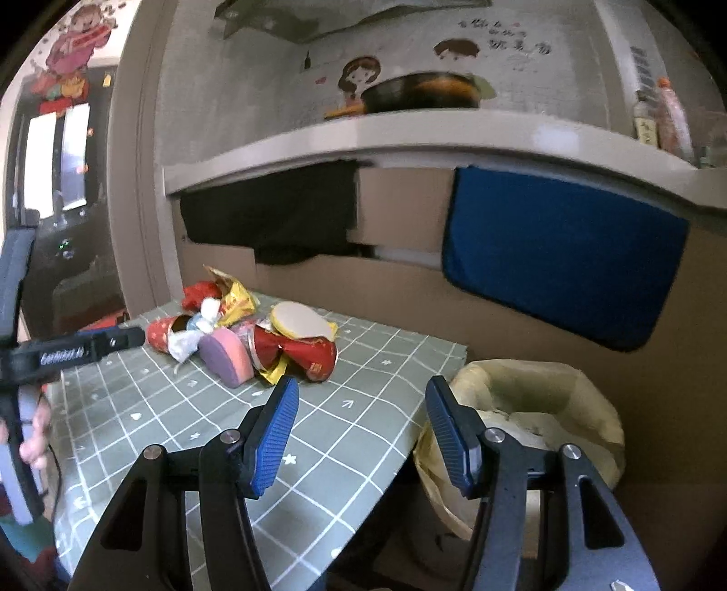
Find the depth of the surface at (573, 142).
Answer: 0.222 m
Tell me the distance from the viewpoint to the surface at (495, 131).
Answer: 0.273 m
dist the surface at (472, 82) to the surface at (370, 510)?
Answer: 0.789 m
